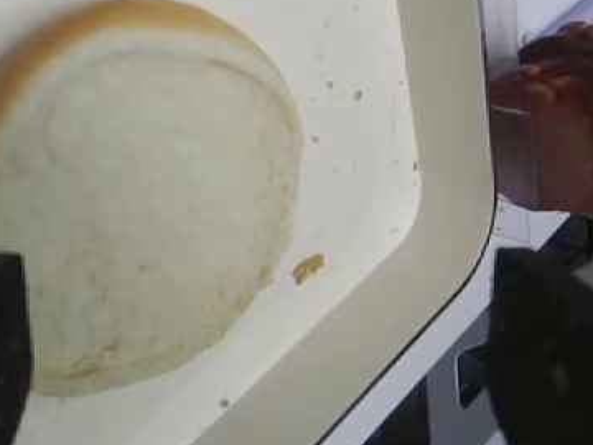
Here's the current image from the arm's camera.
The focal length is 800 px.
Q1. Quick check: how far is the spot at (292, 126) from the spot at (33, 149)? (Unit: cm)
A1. Best guess: 8.7cm.

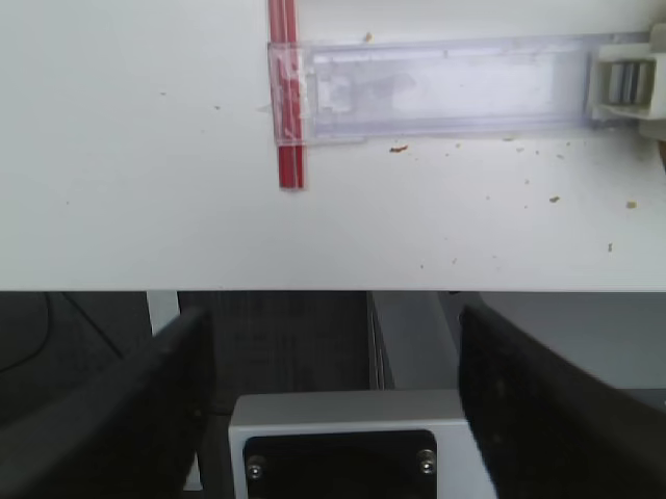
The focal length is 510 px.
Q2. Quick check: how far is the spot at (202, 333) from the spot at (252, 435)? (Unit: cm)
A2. Best guess: 13.0cm.

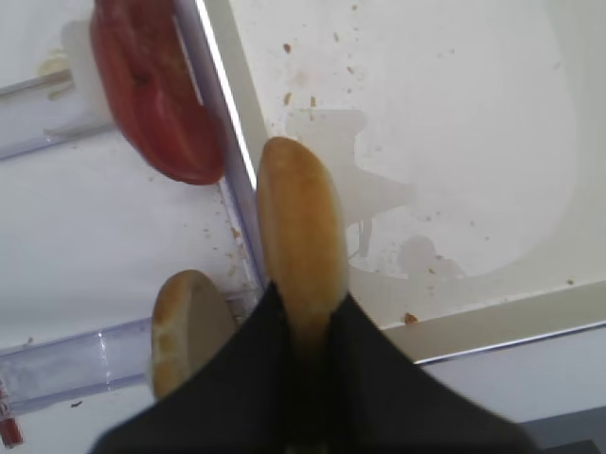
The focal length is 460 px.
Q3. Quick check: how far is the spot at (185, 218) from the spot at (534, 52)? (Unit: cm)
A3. Best guess: 18.9cm.

